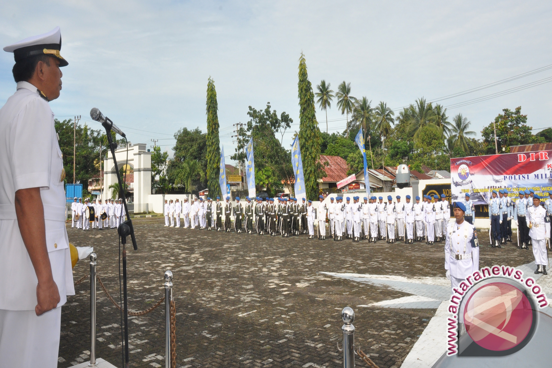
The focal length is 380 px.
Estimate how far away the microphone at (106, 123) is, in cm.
313.3
